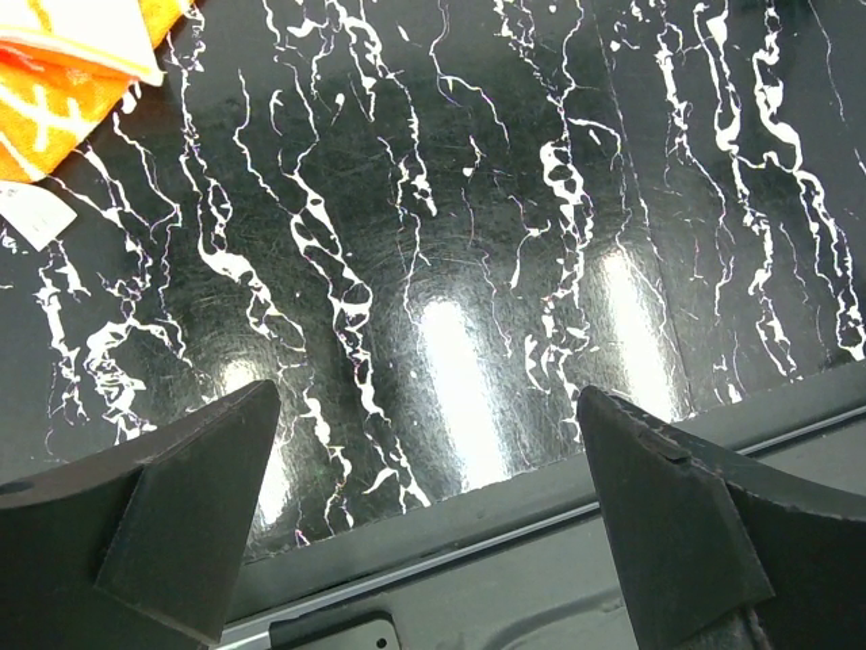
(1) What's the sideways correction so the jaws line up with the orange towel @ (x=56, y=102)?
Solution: 8.1 in to the left or so.
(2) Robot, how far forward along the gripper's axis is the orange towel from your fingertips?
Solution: 7.7 in ahead.
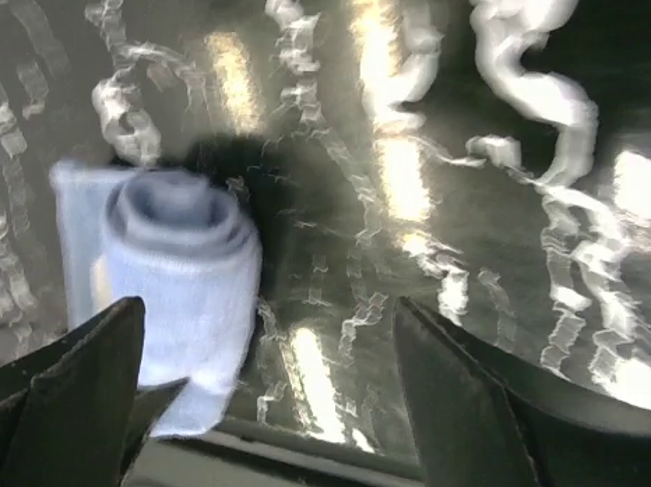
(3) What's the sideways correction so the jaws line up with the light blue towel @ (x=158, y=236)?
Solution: 1.6 in to the left or so.
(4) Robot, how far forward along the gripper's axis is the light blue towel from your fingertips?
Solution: 2.1 in ahead.
